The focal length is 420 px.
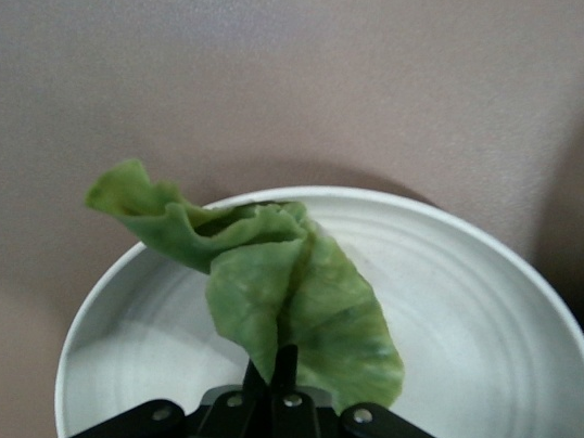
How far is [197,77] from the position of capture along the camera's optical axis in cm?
14.8

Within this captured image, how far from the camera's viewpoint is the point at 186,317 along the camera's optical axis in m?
0.163

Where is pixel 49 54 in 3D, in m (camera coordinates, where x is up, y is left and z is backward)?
(0.058, 0.086, -0.151)

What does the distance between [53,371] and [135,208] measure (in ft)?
0.388

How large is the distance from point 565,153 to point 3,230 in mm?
214

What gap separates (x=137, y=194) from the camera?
4.59 inches

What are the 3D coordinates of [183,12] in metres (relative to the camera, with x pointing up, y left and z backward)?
(0.070, 0.036, -0.143)

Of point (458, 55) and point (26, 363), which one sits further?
point (26, 363)

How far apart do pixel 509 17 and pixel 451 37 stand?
0.019 m

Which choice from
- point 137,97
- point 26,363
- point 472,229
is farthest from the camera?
point 26,363

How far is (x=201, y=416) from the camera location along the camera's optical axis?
118mm

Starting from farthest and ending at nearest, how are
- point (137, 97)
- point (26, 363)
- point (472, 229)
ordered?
point (26, 363) → point (137, 97) → point (472, 229)

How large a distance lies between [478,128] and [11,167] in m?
0.174

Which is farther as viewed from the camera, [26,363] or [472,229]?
[26,363]

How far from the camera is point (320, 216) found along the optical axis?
5.47 inches

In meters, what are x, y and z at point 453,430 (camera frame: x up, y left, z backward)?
(-0.086, -0.065, -0.166)

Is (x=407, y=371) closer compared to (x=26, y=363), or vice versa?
(x=407, y=371)

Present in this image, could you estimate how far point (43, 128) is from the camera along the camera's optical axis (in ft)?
0.518

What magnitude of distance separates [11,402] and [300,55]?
20.0cm

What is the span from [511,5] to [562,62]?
25mm

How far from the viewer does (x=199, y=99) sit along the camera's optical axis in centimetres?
15.0

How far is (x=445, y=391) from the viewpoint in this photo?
0.163 meters

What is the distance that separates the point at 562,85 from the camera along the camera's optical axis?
0.136 meters
